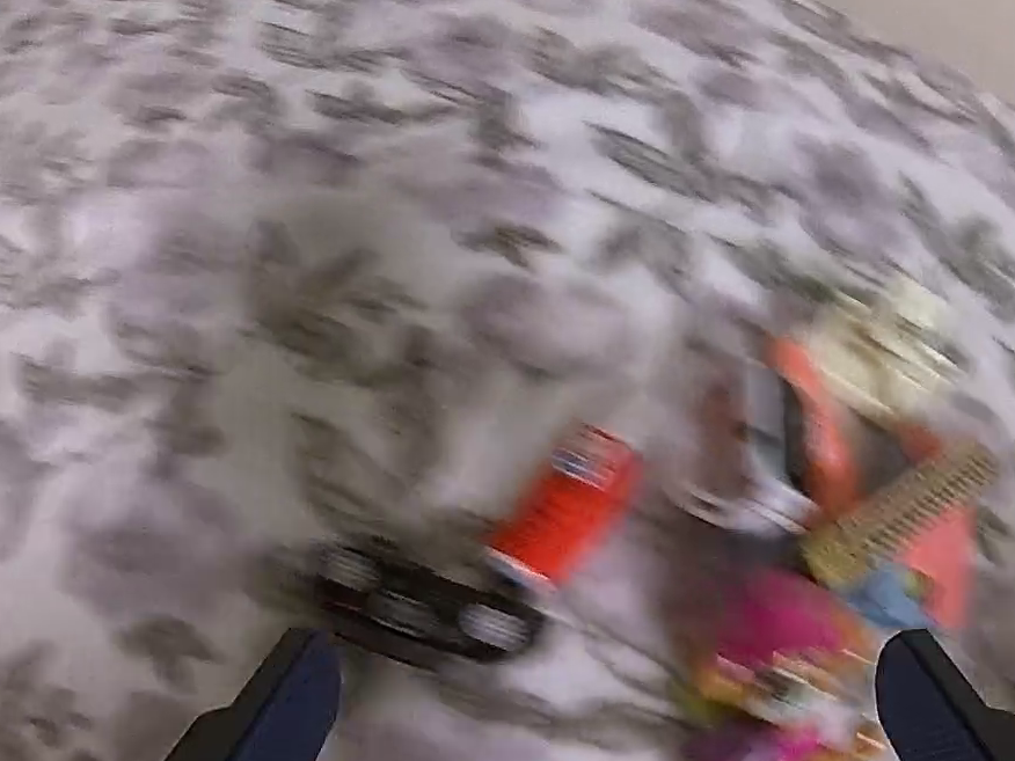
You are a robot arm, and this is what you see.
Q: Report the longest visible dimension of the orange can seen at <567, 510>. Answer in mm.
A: 54 mm
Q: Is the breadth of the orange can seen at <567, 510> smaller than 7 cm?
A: Yes
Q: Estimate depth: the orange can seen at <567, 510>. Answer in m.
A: 0.213 m
